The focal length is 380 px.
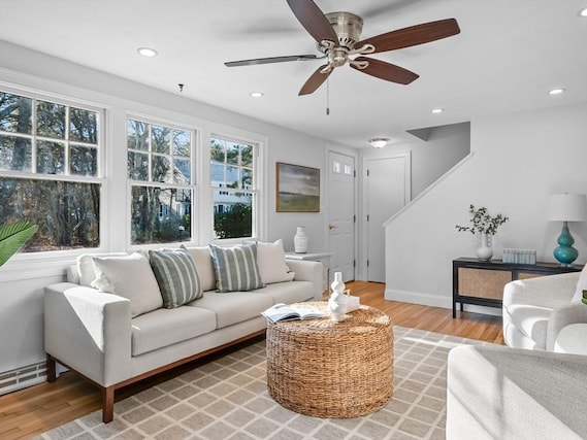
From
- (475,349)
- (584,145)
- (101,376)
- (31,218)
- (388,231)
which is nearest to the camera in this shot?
(475,349)

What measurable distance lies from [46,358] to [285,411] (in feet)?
5.77

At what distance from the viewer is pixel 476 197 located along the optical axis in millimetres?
4633

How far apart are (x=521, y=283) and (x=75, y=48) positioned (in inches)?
146

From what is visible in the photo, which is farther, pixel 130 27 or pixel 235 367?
pixel 235 367

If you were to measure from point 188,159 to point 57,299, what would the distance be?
1845 millimetres

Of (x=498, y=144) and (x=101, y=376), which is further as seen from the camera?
(x=498, y=144)

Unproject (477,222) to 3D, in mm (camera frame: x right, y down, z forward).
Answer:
(2164, 25, 4539)

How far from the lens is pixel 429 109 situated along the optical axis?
4.20 m

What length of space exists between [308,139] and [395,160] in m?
1.73

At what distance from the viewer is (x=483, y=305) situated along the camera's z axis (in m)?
4.19

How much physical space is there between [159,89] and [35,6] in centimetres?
140

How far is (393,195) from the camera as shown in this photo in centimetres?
642

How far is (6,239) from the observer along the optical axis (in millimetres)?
1190

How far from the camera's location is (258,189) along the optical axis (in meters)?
4.69

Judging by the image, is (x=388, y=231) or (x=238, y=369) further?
(x=388, y=231)

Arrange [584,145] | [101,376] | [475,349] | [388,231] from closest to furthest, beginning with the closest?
[475,349] < [101,376] < [584,145] < [388,231]

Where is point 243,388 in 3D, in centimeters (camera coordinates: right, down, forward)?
(-33, 113, 256)

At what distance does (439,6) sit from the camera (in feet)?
7.00

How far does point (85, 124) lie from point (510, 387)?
3.28 m

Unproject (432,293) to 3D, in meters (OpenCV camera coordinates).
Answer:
(1.79, 0.94, 4.95)

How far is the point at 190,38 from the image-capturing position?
2.50 m

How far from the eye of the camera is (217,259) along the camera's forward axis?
136 inches
